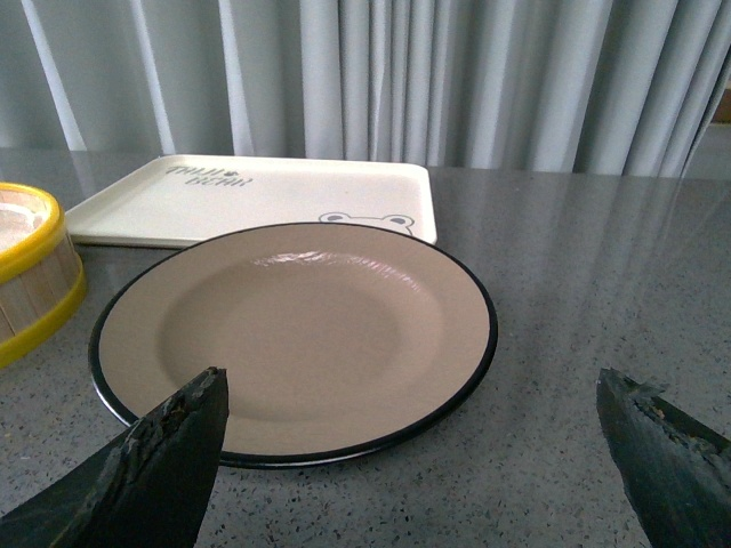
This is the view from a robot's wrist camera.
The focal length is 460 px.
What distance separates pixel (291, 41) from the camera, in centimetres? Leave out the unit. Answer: 63.1
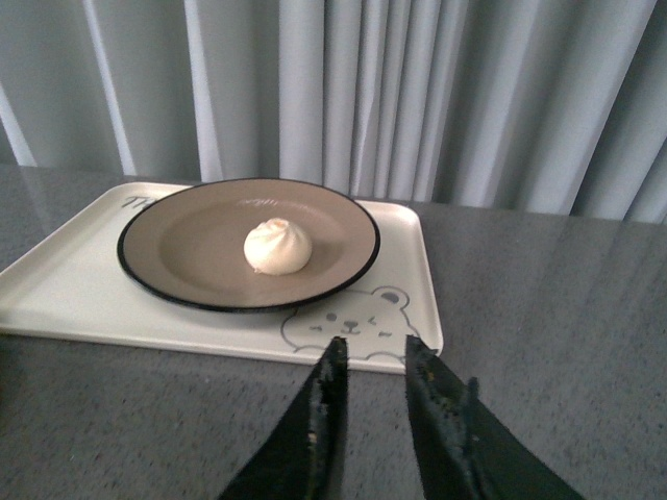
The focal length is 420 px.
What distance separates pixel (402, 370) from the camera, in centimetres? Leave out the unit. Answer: 30.4
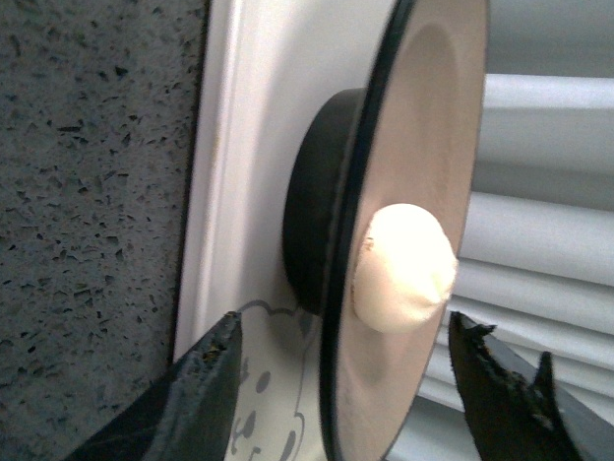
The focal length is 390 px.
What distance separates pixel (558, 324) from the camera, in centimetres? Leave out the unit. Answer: 32.5
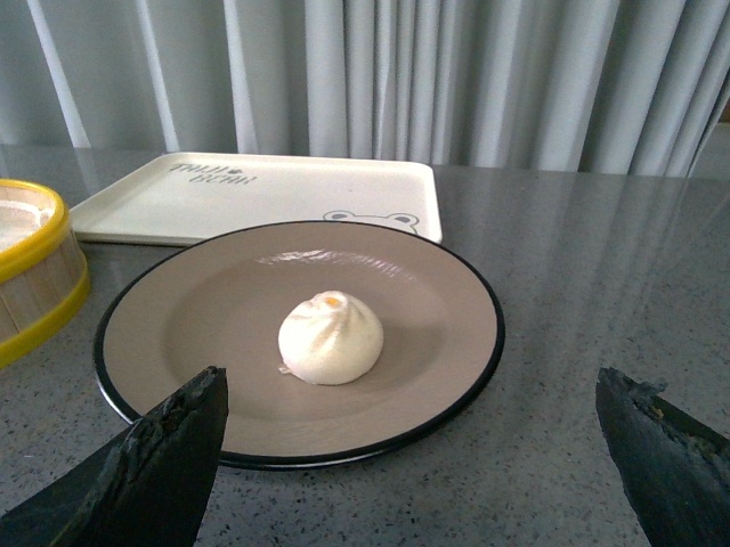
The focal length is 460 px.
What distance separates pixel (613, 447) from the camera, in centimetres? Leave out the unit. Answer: 9.3
